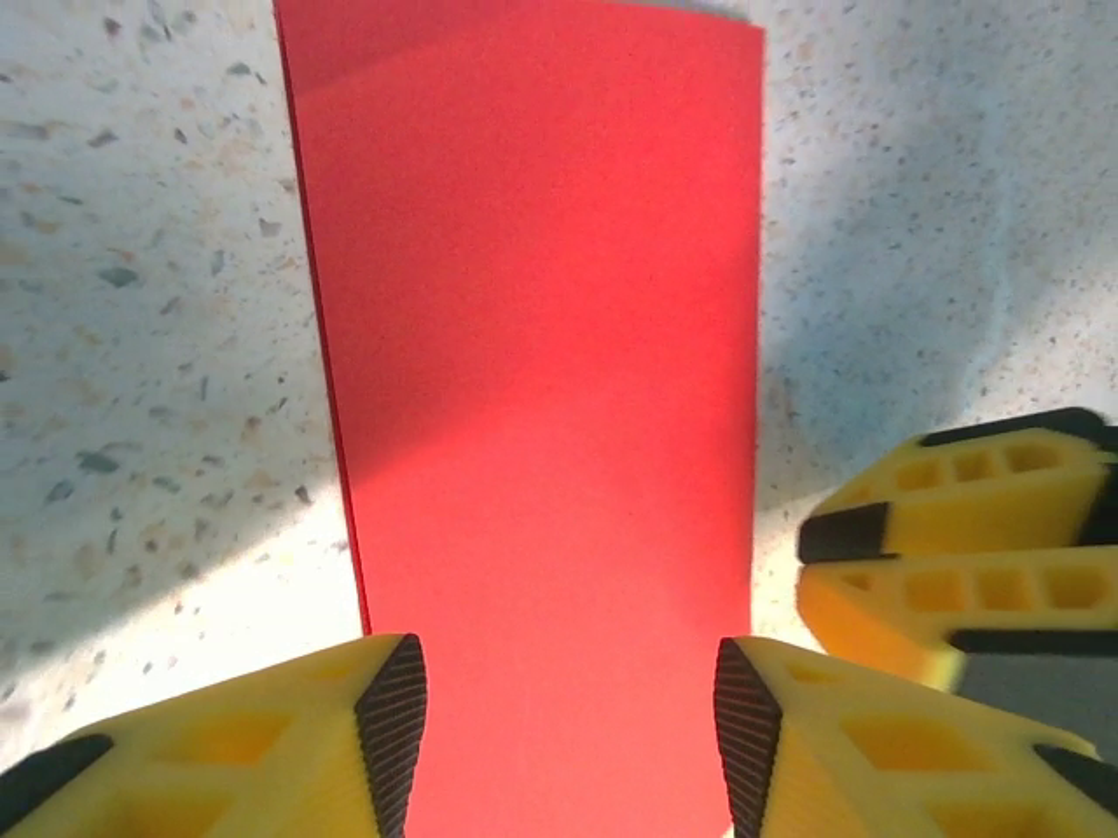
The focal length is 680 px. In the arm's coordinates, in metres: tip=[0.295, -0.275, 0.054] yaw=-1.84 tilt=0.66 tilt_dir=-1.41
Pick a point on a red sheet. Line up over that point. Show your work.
Red sheet: at (533, 182)
Going straight down, the gripper lands at: (435, 557)
Gap right in the picture ≈ 0.022 m
Gap up in the picture ≈ 0.068 m
Picture right, in the arm's axes = (cos(yaw), sin(yaw)) = (cos(-1.84), sin(-1.84)) = (-0.266, -0.964)
Picture up, in the arm's axes = (-sin(yaw), cos(yaw)) = (0.964, -0.266)
Move = gap right × picture right + gap up × picture up = 0.022 × (-0.266, -0.964) + 0.068 × (0.964, -0.266) = (0.060, -0.039) m
Goal = tip + move = (0.295, -0.275) + (0.060, -0.039) = (0.355, -0.314) m
Length of the move = √(0.060² + (-0.039)²) = 0.072 m
Already lined up (within 0.02 m)? 0.072 ≥ 0.02, so no
